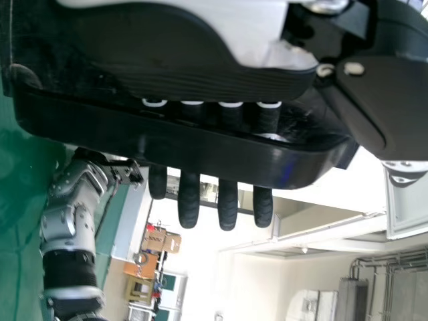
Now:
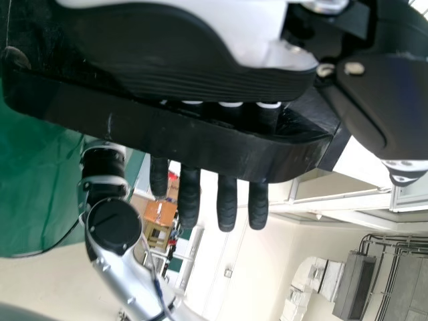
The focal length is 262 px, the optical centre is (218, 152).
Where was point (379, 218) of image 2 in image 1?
[366, 241]
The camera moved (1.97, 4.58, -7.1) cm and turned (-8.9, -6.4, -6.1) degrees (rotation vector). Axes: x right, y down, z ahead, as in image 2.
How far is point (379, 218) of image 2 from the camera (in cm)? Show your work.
Same point in image 1: (366, 241)
Lens distortion: too large to triangulate
Depth by eye ≈ 242.9 cm
